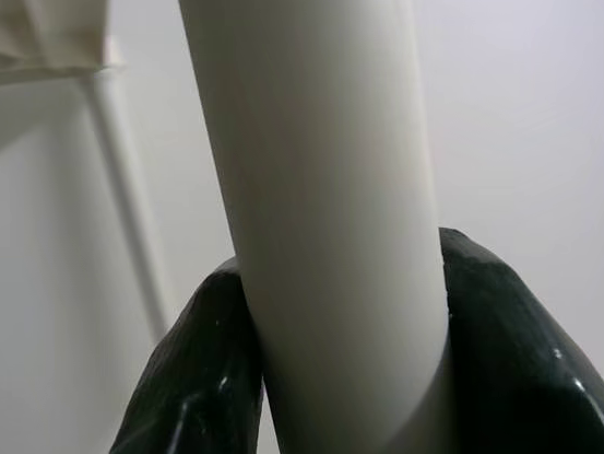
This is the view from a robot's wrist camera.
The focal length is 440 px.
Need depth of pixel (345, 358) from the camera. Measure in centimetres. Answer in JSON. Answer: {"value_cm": 6.2}
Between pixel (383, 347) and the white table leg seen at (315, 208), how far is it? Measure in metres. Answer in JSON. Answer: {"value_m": 0.021}
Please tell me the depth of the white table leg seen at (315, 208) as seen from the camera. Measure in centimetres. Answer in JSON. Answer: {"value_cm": 5.7}
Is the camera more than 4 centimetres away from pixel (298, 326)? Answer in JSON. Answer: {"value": true}
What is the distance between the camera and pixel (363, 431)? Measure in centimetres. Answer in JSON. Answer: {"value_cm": 6.4}
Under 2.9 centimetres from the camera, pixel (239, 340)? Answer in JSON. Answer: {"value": false}
